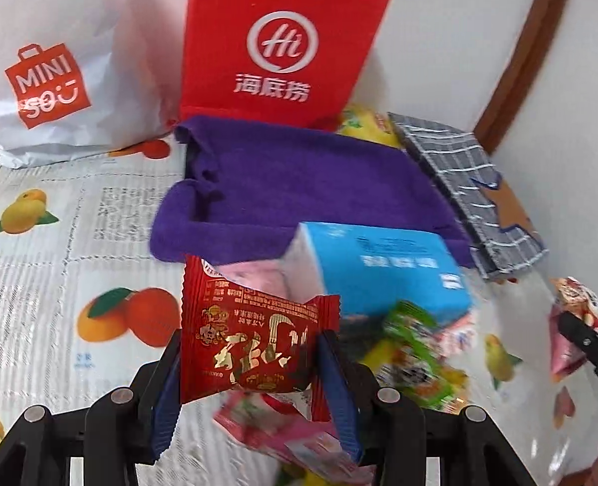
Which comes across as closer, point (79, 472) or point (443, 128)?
point (79, 472)

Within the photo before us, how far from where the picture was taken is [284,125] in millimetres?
403

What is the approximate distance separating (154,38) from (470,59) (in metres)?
0.610

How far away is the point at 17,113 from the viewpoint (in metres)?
0.209

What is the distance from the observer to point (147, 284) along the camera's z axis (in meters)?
0.224

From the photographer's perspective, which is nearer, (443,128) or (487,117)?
(443,128)

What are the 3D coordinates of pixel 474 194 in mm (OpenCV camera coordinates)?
(327, -91, 494)

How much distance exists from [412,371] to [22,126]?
0.446m

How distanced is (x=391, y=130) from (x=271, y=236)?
373 mm

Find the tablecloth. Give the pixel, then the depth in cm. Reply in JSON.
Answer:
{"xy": [25, 282], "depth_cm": 18.1}

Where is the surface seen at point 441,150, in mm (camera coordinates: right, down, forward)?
(279, -177, 529)

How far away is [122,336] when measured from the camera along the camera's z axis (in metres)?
0.189

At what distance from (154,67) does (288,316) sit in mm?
436

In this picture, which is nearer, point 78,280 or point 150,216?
point 78,280

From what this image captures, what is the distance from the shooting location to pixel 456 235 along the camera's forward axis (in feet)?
1.174

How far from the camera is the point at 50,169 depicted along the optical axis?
27.1cm

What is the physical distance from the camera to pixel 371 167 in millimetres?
450

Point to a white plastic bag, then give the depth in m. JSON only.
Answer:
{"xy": [30, 57], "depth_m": 0.174}

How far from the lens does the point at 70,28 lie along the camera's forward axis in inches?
6.84
